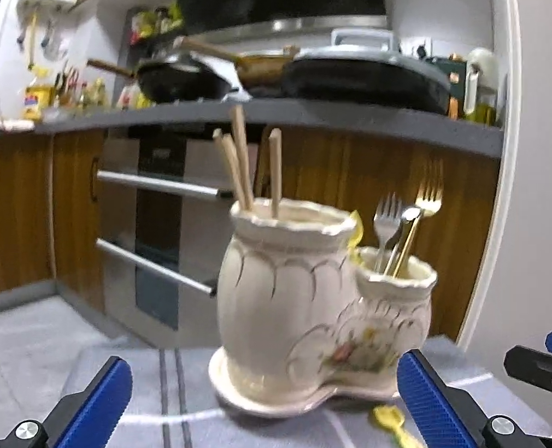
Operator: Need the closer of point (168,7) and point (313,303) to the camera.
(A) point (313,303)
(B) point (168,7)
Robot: A
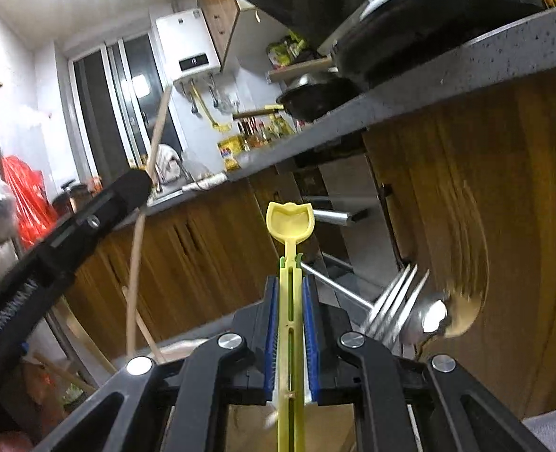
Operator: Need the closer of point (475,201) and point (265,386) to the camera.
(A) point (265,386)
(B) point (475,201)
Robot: A
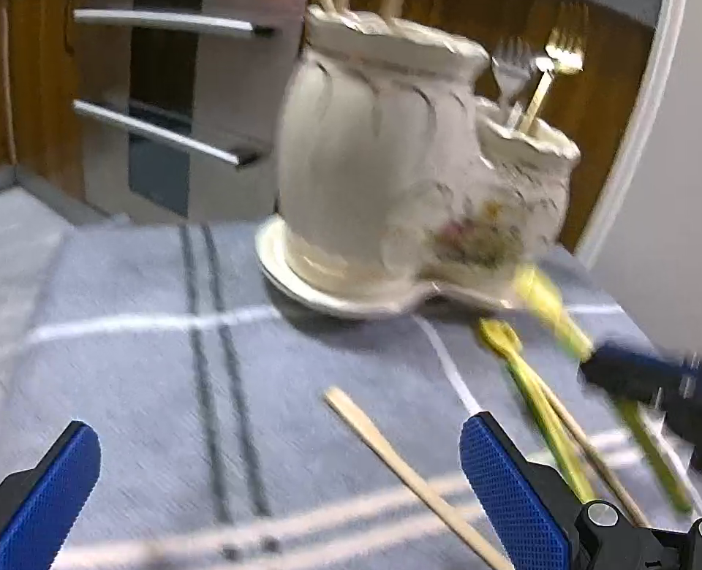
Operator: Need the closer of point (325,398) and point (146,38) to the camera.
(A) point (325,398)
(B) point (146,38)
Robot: A
